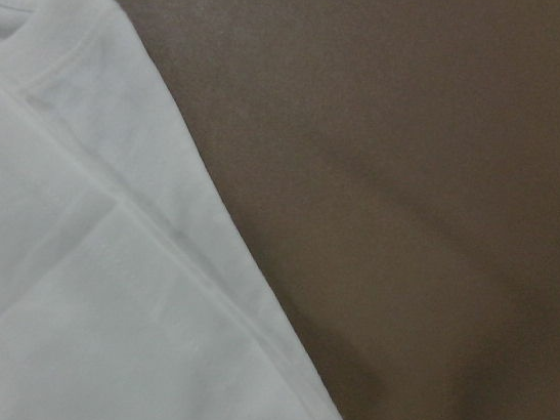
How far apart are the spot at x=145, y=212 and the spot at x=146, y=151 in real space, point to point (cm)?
2.3 centimeters
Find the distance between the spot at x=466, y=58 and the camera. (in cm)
16.8 centimeters
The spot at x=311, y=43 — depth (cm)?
17.4 centimeters
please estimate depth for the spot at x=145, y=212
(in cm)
17.0 centimeters
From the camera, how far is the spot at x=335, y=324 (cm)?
16.1 centimeters
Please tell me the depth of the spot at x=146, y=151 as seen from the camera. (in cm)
17.4 centimeters
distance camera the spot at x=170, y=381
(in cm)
16.1 centimeters
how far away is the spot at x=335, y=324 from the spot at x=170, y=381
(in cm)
6.0 centimeters
